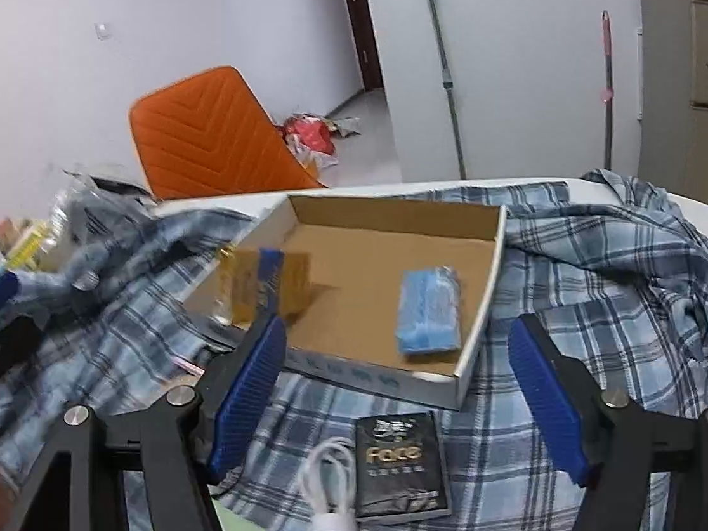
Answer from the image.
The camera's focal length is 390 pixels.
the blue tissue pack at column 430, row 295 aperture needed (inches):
1.7
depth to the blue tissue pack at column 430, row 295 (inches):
11.1
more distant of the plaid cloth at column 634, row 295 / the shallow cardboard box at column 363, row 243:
shallow cardboard box
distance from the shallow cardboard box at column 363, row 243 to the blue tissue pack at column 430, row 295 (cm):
12.8
